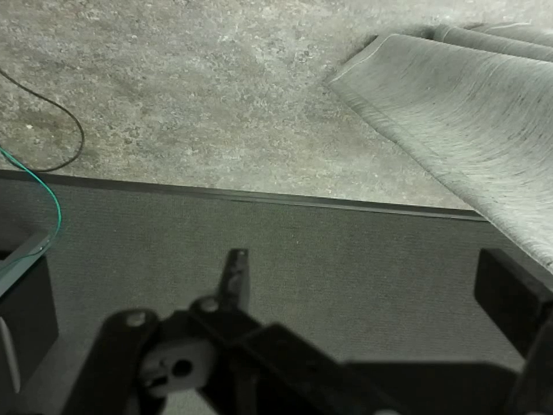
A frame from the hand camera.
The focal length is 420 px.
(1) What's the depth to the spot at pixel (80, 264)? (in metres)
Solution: 1.60
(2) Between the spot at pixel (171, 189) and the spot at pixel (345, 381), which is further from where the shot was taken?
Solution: spot at pixel (171, 189)
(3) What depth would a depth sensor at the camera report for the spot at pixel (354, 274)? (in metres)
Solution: 1.60
